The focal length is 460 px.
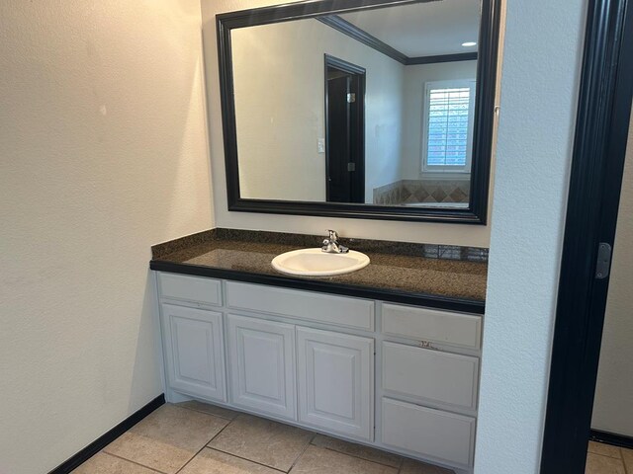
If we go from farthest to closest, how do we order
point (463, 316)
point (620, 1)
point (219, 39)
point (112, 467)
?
point (219, 39) > point (112, 467) > point (463, 316) > point (620, 1)

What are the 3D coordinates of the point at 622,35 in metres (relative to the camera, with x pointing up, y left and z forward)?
(0.35, -0.53, 0.79)

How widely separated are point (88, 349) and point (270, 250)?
0.94 meters

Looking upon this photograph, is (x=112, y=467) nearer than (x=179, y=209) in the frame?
Yes

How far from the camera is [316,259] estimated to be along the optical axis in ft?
7.32

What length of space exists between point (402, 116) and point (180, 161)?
3.70 ft

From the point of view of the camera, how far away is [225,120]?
246cm

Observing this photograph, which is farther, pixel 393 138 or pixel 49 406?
pixel 393 138

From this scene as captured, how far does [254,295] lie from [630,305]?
5.17 feet

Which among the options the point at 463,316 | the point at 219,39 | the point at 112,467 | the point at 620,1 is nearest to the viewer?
the point at 620,1

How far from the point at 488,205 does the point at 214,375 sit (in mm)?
1490

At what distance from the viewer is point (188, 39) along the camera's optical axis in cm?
231

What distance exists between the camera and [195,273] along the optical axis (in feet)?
6.97

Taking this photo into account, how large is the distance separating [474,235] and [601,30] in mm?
1313

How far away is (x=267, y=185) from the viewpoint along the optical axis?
2.47 metres

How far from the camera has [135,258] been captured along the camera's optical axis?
2.14 metres

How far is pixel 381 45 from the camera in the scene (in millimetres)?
2080

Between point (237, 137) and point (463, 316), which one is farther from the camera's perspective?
point (237, 137)

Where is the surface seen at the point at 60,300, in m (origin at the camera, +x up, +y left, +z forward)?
(-0.25, 1.01, 1.81)

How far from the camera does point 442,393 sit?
1722mm

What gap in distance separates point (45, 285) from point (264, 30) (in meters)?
1.56

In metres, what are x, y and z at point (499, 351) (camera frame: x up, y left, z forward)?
(-0.24, -0.38, 0.95)

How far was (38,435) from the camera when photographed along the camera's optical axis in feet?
5.78
